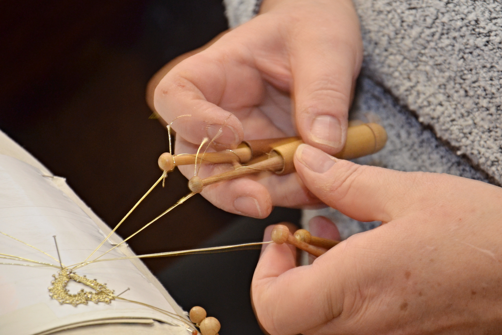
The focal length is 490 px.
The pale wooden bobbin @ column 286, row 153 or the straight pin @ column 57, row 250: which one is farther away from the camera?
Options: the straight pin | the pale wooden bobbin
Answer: the pale wooden bobbin
